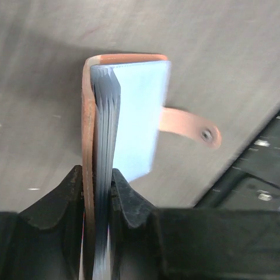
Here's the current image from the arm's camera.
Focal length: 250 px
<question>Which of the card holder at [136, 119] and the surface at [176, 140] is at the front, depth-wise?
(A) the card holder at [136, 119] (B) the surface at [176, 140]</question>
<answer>(A)</answer>
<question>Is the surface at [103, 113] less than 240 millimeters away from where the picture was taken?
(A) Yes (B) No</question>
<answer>(A)</answer>
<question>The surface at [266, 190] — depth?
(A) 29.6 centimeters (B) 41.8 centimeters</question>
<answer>(A)</answer>
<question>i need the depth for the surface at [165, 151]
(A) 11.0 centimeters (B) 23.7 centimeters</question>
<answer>(B)</answer>
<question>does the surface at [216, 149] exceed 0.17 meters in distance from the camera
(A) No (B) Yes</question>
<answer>(B)</answer>
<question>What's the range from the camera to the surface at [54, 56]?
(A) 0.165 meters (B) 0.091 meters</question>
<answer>(A)</answer>
